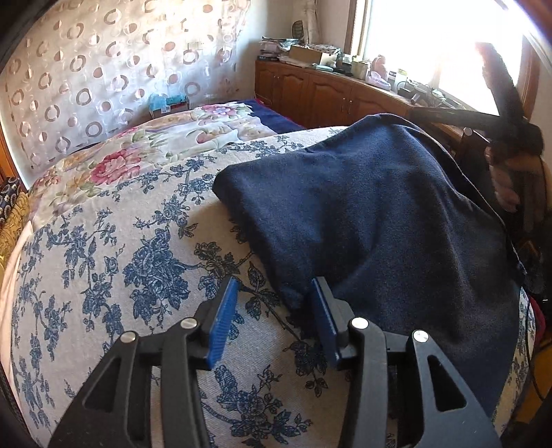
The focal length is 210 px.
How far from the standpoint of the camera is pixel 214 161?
0.695 feet

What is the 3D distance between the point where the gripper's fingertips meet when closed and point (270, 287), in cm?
0.3

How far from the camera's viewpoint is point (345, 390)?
89mm

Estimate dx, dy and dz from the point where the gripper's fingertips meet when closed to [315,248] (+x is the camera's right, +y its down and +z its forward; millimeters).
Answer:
(26, -22, 3)

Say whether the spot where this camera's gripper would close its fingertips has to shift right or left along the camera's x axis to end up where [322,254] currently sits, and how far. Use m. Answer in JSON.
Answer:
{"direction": "right", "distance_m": 0.030}

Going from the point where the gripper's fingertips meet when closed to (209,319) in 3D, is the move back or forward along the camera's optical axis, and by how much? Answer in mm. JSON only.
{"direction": "back", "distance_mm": 52}

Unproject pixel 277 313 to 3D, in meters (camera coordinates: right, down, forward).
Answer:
(0.001, 0.050, 0.119)

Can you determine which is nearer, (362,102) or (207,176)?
(207,176)

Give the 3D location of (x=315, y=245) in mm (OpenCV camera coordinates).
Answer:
(26, 11, 135)

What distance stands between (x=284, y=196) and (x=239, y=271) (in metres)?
0.062

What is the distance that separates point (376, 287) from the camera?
0.113m

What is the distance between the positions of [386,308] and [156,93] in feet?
6.497

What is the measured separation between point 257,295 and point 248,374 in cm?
4.9

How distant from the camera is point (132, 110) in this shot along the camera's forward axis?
1260 millimetres

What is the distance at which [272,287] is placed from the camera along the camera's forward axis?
129 mm

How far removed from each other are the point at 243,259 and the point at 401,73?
1.590 m

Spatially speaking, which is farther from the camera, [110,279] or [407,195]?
[407,195]

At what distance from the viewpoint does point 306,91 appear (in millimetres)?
1342

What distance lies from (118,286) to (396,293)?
18.4 centimetres

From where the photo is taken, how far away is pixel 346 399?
0.085 meters

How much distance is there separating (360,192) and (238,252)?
102mm

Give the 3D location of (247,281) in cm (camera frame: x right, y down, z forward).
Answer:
(-1.8, 3.3, 13.1)

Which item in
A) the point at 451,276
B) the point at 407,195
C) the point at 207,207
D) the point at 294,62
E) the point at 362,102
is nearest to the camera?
the point at 451,276

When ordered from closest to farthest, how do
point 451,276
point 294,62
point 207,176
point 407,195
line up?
point 451,276, point 407,195, point 207,176, point 294,62

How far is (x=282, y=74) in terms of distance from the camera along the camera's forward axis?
56.76 inches

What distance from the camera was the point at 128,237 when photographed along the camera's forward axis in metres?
0.143

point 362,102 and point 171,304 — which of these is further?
point 362,102
